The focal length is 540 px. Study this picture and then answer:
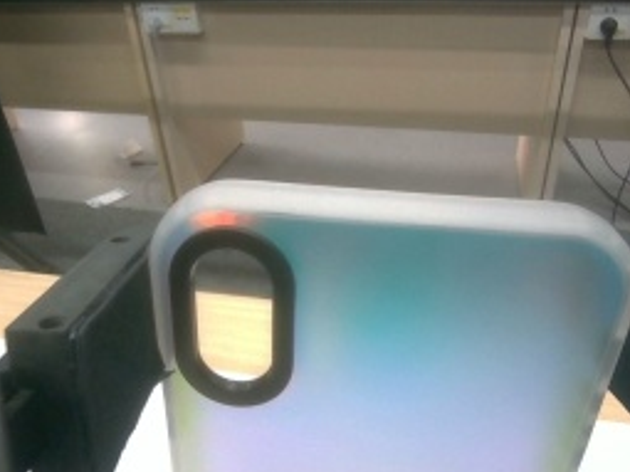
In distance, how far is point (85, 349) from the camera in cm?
6.6

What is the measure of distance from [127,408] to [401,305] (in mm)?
42

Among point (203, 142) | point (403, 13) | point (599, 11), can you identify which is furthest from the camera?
point (203, 142)

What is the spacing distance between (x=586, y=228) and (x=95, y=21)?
5.844 ft

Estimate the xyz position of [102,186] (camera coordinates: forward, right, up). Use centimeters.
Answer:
(204.0, -80.2, 18.8)

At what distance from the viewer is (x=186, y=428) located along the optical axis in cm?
8.1

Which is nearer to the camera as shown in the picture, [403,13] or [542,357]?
[542,357]

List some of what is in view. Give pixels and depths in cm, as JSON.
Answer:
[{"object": "translucent phone case", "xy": [421, 376], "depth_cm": 7.4}]

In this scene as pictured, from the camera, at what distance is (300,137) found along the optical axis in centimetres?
235.3

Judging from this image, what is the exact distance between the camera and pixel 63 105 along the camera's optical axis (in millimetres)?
1787

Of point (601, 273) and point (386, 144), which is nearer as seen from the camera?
point (601, 273)

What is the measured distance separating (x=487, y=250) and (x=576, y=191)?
194.1 cm

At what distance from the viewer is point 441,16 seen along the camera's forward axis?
1.38 m

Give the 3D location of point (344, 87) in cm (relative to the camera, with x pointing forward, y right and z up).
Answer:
(155.4, 8.8, 43.4)

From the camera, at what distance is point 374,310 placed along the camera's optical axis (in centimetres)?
7.0

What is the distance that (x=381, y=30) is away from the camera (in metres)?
1.44

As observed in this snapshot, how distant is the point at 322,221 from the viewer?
0.07 m
